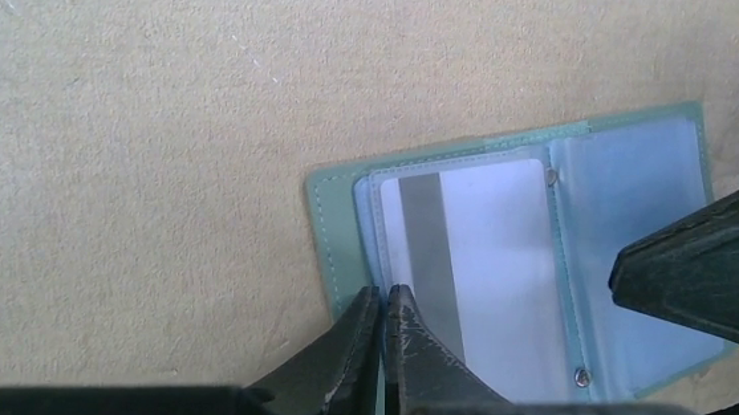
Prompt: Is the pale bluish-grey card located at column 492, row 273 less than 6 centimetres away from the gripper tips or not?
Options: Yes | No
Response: Yes

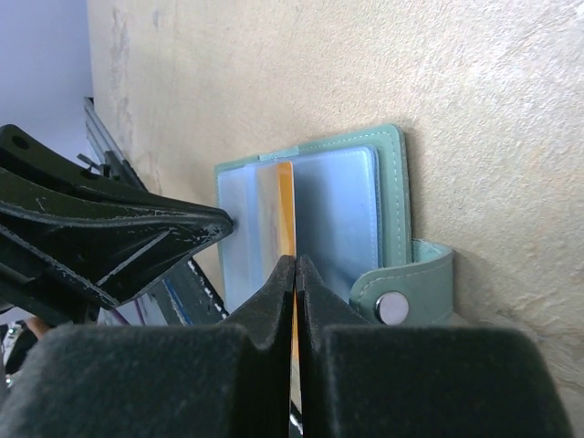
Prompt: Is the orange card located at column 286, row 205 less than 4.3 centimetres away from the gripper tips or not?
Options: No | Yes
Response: Yes

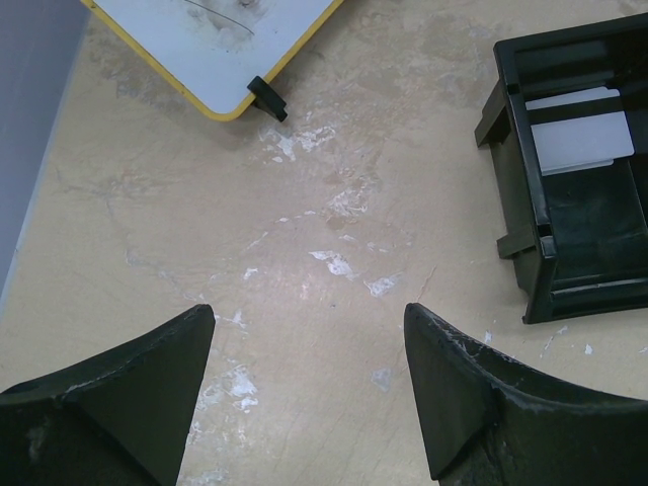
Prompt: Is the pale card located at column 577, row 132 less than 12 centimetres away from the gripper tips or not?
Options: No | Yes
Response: No

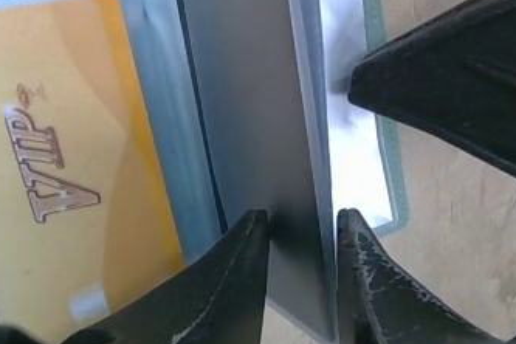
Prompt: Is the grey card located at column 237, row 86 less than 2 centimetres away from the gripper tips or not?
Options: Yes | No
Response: No

